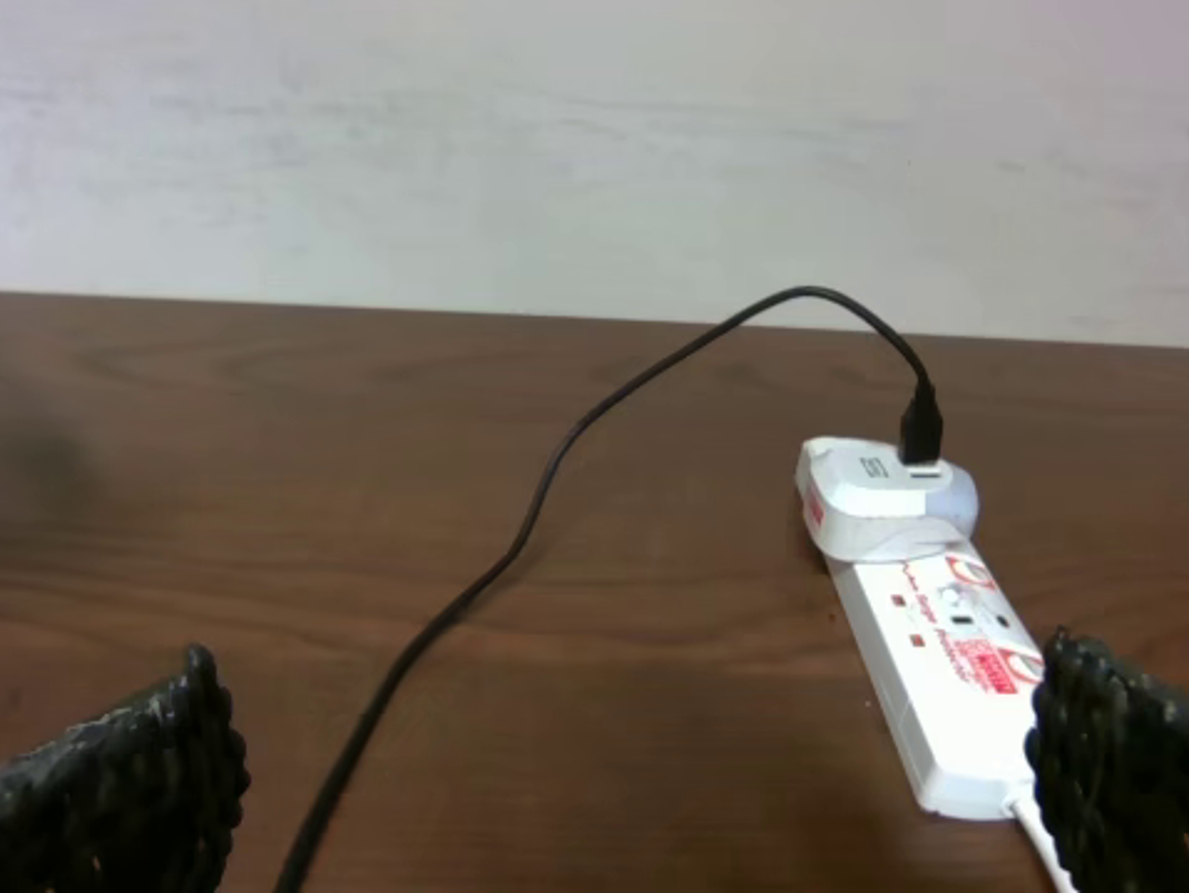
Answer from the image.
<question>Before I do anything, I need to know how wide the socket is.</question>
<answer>~6.4 centimetres</answer>
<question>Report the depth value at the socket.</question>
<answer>~29.4 centimetres</answer>
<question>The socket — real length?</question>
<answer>~10.6 centimetres</answer>
